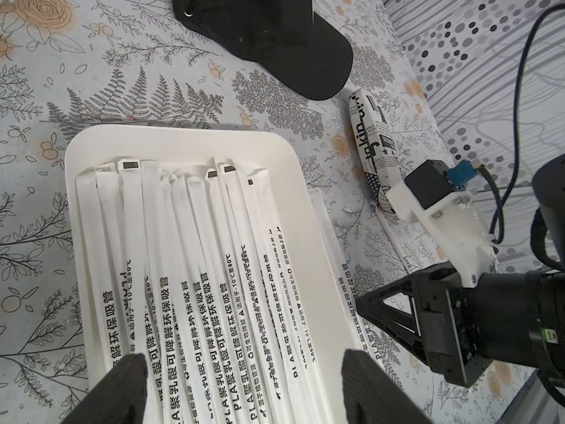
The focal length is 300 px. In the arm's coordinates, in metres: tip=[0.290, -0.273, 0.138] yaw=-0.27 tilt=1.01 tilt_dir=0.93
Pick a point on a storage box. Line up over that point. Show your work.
Storage box: at (179, 137)
Where the gripper would land: (145, 355)
Error right in the image ≈ -0.001 m
Error up in the image ≈ 0.139 m
Image right, in the arm's axes = (cos(yaw), sin(yaw)) = (cos(-0.27), sin(-0.27)) = (0.964, -0.267)
Image up, in the arm's axes = (-sin(yaw), cos(yaw)) = (0.267, 0.964)
Move = error right * image right + error up * image up = -0.001 * (0.964, -0.267) + 0.139 * (0.267, 0.964) = (0.036, 0.134) m
New position = tip + move = (0.290, -0.273) + (0.036, 0.134) = (0.326, -0.139) m
Distance to move = sqrt(0.036^2 + 0.134^2) = 0.139 m
Lined up already (within 0.02 m)? 0.139 >= 0.02, so no
